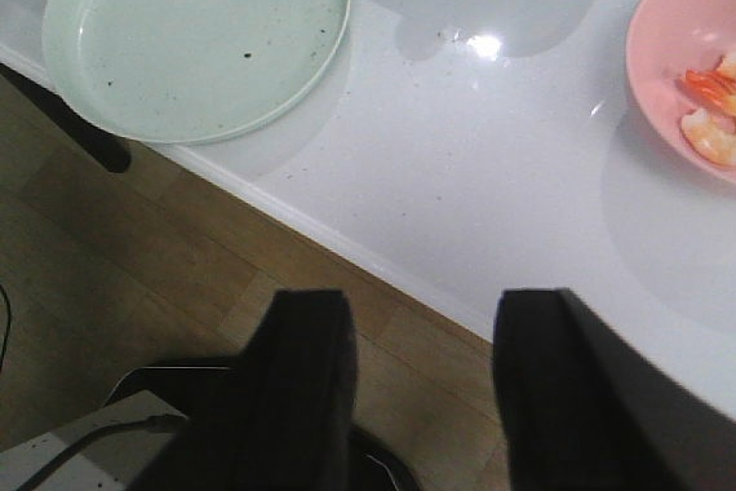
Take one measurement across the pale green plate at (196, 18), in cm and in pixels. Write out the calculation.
True span ~ 18.4 cm
Edges: (45, 14), (347, 14)
Span in the image = 347 - 45 = 302 px
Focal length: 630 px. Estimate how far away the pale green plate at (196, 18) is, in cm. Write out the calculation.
Depth = focal length * true span / span in the image = 630 * 18.4 / 302 = 38.4 cm
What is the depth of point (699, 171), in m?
0.284
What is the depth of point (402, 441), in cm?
101.8
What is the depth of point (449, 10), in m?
0.395
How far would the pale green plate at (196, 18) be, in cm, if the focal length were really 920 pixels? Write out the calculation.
Depth = focal length * true span / span in the image = 920 * 18.4 / 302 = 56.1 cm
